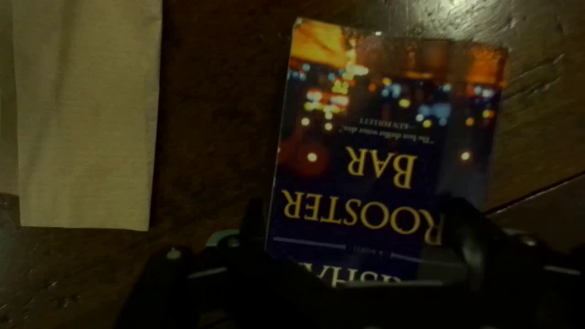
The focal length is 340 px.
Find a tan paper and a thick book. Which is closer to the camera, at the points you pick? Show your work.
Tan paper: pixel (88, 40), depth ≈ 20.0 cm
Thick book: pixel (390, 110), depth ≈ 15.8 cm
Compare the depths: 15.8 < 20.0
Closer: thick book
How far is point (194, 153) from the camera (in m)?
0.20
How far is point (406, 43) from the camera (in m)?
0.15
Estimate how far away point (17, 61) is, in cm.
20.7
